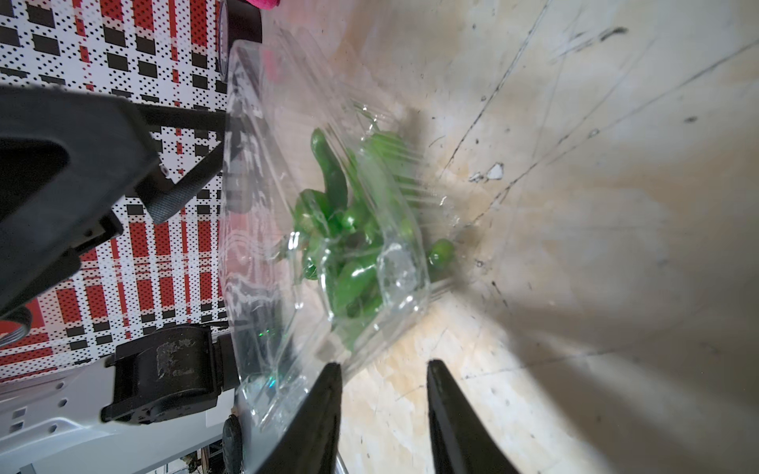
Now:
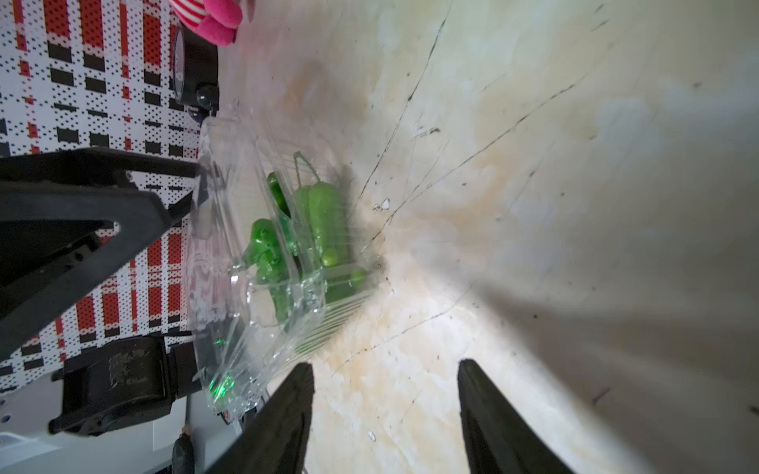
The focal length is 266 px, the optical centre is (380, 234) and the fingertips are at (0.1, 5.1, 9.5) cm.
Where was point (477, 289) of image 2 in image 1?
[712, 319]
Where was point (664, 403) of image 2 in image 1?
out of view
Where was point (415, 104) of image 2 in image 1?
[564, 2]
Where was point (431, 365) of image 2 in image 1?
[582, 428]
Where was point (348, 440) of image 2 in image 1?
out of view
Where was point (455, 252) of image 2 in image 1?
[655, 246]
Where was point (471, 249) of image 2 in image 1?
[699, 242]
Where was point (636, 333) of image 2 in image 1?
out of view
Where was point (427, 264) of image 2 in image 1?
[583, 266]
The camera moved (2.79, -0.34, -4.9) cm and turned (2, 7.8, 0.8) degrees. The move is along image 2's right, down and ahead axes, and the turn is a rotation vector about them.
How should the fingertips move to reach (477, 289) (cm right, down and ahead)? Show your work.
Match in image 1: (712, 319)
Lens distortion: small
Without the rotation = (712, 319) rotated by (-2, -7.8, -0.8) degrees = (636, 313)
Parallax in x = 636 - 477 = 159 px
Pixels from centre = 636 - 380 = 256 px
Depth = (focal length · move right - pixels from centre · move ahead) / parallax = (266 · 2.79 - 256 · (-4.9)) / 159 = (742.14 - (-1254.4)) / 159 = 1996.54 / 159 = 12.6 cm
Right of the camera ≈ 4.6 cm
Down from the camera ≈ 2.4 cm
From the fingertips = (right, down, depth) - fingertips = (4.6, 2.4, 12.6) - (0.1, 5.1, 9.5) = (4.5, -2.7, 3.1) cm
Would closing now pinch that exact spot? no
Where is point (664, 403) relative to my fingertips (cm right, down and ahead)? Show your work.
Match in image 1: out of view, so can't triangulate
Estimated depth ≈ 8.2 cm
Right of the camera ≈ 8.8 cm
Down from the camera ≈ 4.9 cm
From the fingertips = (right, down, depth) - fingertips = (8.8, 4.9, 8.2) - (0.1, 5.1, 9.5) = (8.7, -0.2, -1.3) cm
Would closing now pinch that exact spot? no
